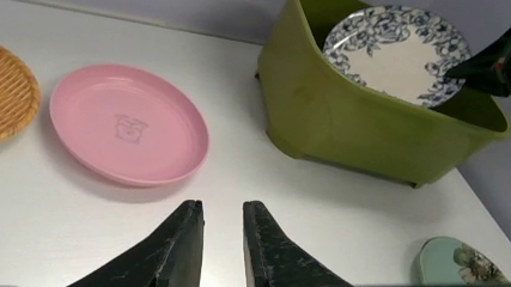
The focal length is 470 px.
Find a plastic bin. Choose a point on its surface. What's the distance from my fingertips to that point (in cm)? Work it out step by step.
Where the fingertips would meet: at (220, 208), depth ≈ 14.9 cm
Plastic bin: at (324, 117), depth ≈ 63.2 cm
Forward = object depth - fingertip depth = 63.2 - 14.9 = 48.3 cm
Right of the fingertips ≈ 12.1 cm
Down from the fingertips ≈ -7.0 cm
Straight-line distance = √(forward² + right² + down²) = √(48.3² + 12.1² + (-7.0)²) = 50.3 cm
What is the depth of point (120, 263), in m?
0.093
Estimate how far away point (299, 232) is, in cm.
60.6
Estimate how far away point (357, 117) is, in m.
0.623
